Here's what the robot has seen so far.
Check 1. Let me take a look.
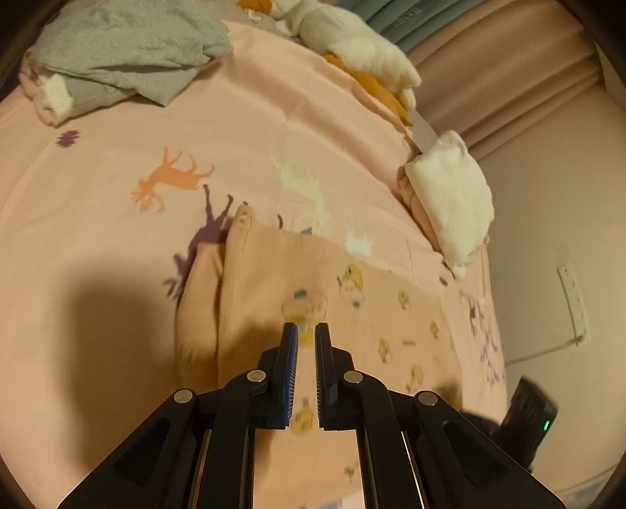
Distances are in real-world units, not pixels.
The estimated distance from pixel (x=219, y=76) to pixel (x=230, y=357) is 376 millimetres.
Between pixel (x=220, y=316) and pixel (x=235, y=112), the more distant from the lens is pixel (x=235, y=112).
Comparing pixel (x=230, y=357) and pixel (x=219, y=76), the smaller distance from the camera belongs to pixel (x=230, y=357).
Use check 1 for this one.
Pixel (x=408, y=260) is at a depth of 378 millimetres.
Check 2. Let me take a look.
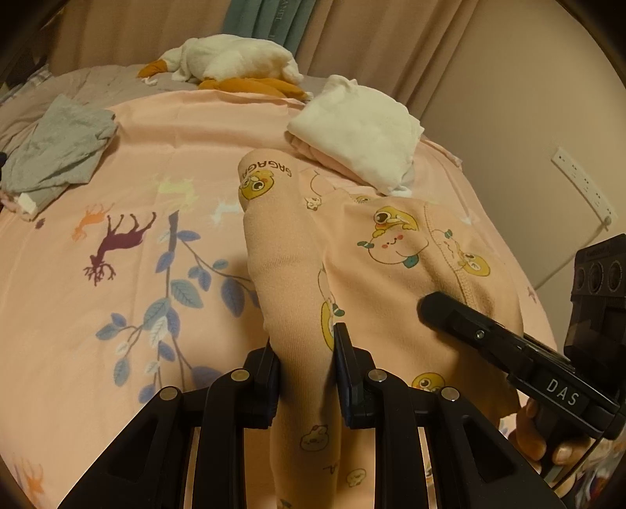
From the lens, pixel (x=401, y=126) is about 445 millimetres away.
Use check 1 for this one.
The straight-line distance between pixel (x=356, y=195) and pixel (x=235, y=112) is 215 millimetres.
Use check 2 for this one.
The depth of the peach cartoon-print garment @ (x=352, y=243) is 152 millimetres.
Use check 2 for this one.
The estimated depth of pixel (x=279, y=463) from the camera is 85 millimetres.
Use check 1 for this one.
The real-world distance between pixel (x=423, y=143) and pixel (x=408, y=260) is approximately 609 millimetres.
